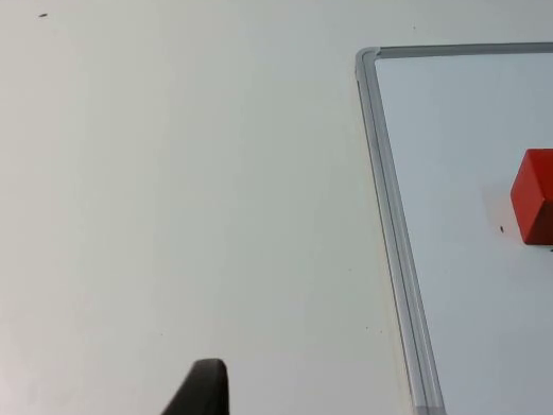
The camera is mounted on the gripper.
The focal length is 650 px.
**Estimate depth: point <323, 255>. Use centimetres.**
approximately 48.7 cm

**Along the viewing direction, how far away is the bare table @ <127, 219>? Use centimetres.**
approximately 51.1 cm

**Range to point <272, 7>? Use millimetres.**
approximately 721 mm

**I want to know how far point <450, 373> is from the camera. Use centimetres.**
approximately 41.9 cm

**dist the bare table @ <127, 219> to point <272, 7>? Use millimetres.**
approximately 329 mm

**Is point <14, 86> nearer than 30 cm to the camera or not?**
nope

